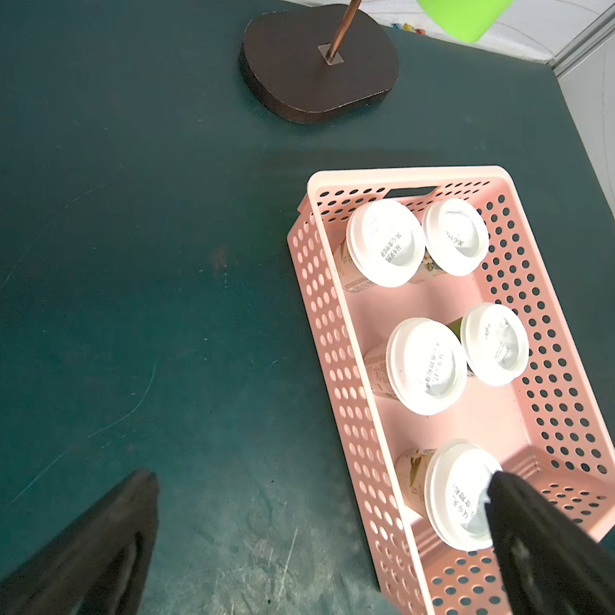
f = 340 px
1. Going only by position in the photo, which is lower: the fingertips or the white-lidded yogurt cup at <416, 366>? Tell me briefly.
The fingertips are lower in the photo.
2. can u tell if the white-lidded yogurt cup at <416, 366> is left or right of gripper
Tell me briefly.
My answer: right.
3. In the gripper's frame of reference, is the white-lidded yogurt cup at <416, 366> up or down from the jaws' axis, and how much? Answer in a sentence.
It's 8.1 cm down in the gripper's frame.
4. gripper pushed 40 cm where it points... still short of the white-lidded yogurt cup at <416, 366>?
No.
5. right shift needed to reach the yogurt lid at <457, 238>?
Yes.
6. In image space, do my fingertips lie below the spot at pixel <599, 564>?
No.
